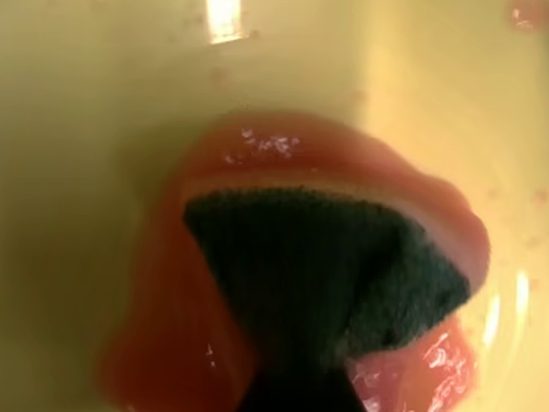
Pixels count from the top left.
Between the surface at 180,19 and the surface at 542,167, the greater distance from the camera belongs to the surface at 542,167.
Relative to the camera, the surface at 264,64 sits at a depth of 9.0 centimetres.
The surface at 408,90 has a depth from the camera of 9.7 centimetres.
The Euclidean distance from the surface at 59,219 to the surface at 71,154 measures 1.2 centimetres.
Relative to the camera, the surface at 71,154 sits at a depth of 8.5 centimetres.
A string stretched from the surface at 512,220 to the surface at 542,167 would measure 1.3 centimetres.
From the viewpoint of this photo, the surface at 59,219 is 8.7 centimetres away.
The depth of the surface at 512,220 is 10.5 centimetres.
